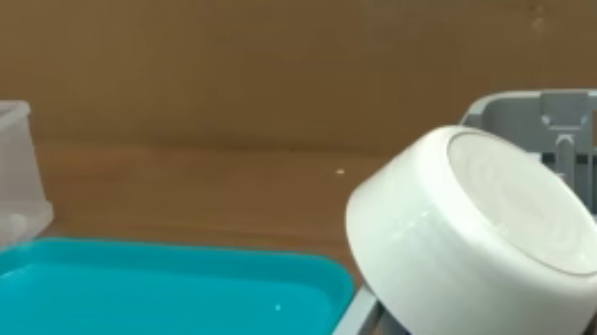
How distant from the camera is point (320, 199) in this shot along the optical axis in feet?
2.004

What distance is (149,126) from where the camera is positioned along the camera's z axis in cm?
80.8

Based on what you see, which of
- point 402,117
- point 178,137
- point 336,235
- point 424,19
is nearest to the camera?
point 336,235

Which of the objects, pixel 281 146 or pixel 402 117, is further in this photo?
pixel 281 146

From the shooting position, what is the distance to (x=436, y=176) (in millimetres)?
276

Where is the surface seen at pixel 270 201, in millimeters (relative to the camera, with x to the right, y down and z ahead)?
(-22, 29, 627)

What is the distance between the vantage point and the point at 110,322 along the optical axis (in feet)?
1.589

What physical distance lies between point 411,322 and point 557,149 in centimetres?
23.5

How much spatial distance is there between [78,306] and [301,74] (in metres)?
0.295

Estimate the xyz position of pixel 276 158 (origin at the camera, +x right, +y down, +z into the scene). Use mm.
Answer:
(-19, -8, 714)

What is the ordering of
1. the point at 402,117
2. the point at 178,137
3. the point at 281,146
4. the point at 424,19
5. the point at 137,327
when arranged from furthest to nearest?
the point at 178,137, the point at 281,146, the point at 402,117, the point at 424,19, the point at 137,327

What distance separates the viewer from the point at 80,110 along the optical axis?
0.851 m

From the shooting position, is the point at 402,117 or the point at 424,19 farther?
the point at 402,117

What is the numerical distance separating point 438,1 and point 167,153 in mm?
330

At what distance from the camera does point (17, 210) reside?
0.613 meters

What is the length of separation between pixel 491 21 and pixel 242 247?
0.866 ft

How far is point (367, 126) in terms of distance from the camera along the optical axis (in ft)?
2.223

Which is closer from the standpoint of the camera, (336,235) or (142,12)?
(336,235)

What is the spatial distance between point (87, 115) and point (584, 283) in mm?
682

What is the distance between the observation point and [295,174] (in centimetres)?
67.1

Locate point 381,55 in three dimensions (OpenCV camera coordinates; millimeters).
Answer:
(73, -97, 641)

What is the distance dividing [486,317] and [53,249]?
1.312 ft

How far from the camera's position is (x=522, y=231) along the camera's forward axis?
27.2cm
